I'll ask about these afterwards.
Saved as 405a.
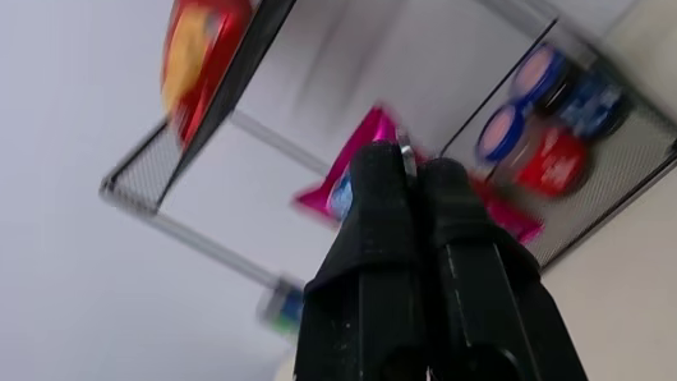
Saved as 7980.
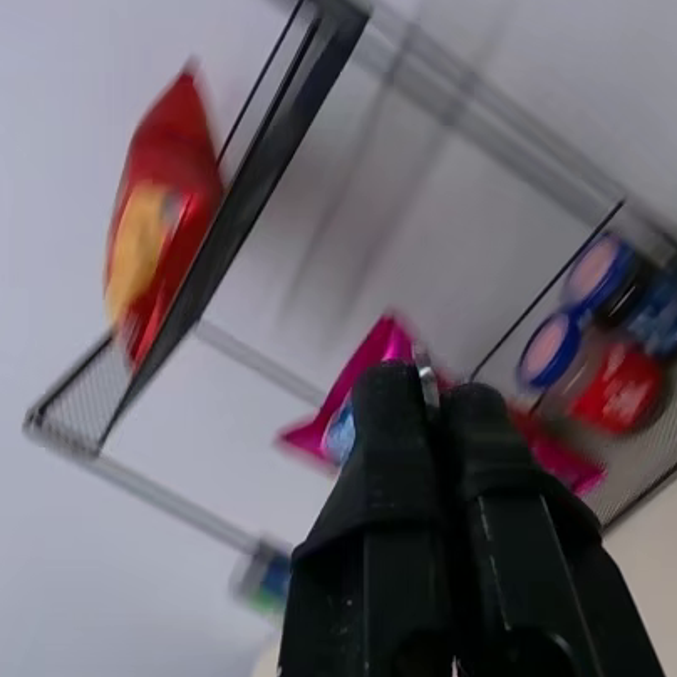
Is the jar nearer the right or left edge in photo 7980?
right
